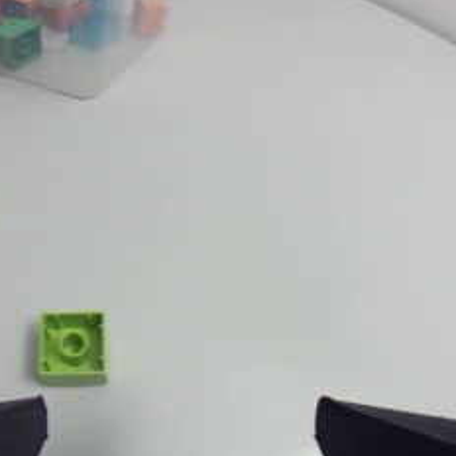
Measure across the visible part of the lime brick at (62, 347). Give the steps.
True size ~ 3.2 cm
Edge pixels: (38, 347), (103, 347)
Size in the image = 103 - 38 = 65 px
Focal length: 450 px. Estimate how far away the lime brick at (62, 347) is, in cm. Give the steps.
Distance = focal length * true size / size in the image = 450 * 3.2 / 65 = 22.2 cm
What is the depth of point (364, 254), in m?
0.27
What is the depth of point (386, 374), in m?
0.24
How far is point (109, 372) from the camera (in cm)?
22.1
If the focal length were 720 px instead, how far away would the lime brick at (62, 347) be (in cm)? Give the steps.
Distance = focal length * true size / size in the image = 720 * 3.2 / 65 = 35.4 cm
